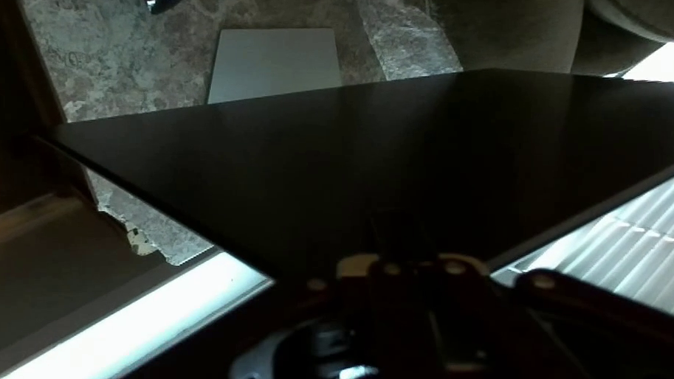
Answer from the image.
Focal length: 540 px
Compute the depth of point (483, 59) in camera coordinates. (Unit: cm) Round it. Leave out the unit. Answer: 78
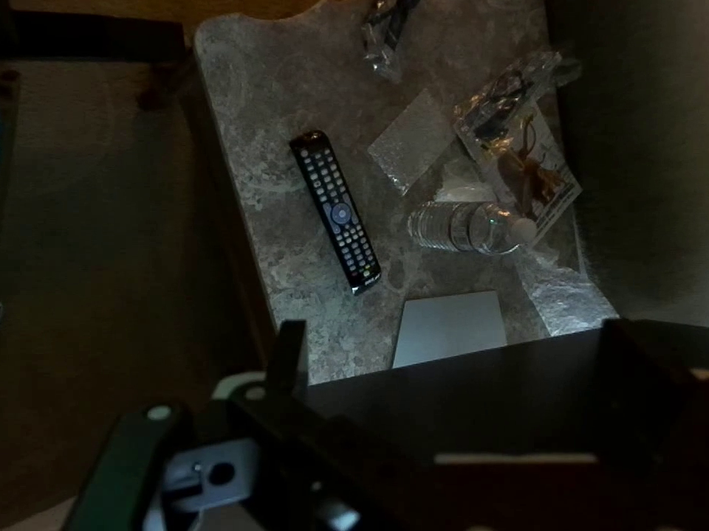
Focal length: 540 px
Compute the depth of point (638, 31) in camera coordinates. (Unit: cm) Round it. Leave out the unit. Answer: 73
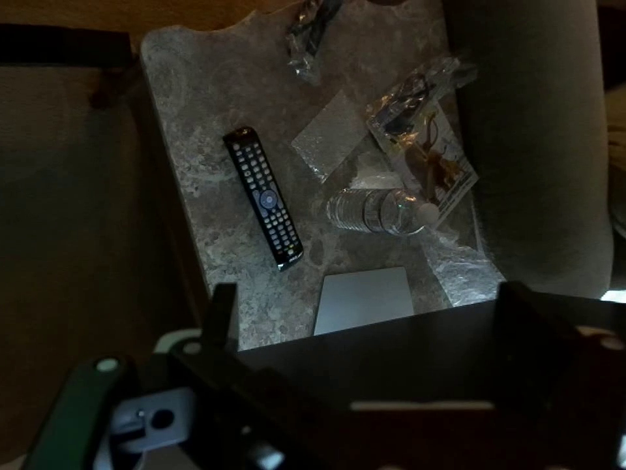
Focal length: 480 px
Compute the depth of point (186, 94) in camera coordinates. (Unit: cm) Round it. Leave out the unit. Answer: 62
